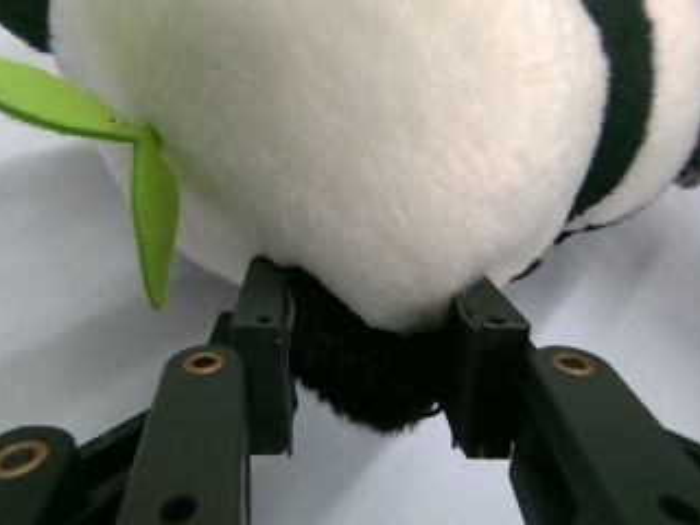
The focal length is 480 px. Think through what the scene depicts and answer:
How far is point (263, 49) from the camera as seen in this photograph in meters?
0.09

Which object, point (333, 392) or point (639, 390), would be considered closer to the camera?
point (333, 392)

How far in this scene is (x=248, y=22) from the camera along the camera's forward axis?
88 mm

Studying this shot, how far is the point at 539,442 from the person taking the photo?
2.78 inches

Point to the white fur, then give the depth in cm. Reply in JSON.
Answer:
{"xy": [346, 143], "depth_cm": 9.4}

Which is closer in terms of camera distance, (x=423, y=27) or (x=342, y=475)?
(x=423, y=27)

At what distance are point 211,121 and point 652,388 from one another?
0.791 ft

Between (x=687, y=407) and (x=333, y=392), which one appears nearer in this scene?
(x=333, y=392)

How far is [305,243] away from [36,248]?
97 mm

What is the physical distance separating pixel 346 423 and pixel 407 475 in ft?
0.08

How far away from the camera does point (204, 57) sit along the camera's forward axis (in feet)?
0.30

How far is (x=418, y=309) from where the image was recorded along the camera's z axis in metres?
0.09

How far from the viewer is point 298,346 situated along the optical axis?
86 millimetres

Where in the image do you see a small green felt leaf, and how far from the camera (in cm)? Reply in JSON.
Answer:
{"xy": [154, 208], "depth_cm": 8.8}

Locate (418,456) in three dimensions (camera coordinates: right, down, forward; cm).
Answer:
(2.2, 6.4, 15.8)

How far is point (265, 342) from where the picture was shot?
0.239 feet

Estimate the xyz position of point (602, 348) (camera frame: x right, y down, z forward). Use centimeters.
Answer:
(12.0, 4.1, 23.4)

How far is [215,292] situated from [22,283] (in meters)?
0.06

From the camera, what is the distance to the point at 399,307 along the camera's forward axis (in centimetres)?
8.6
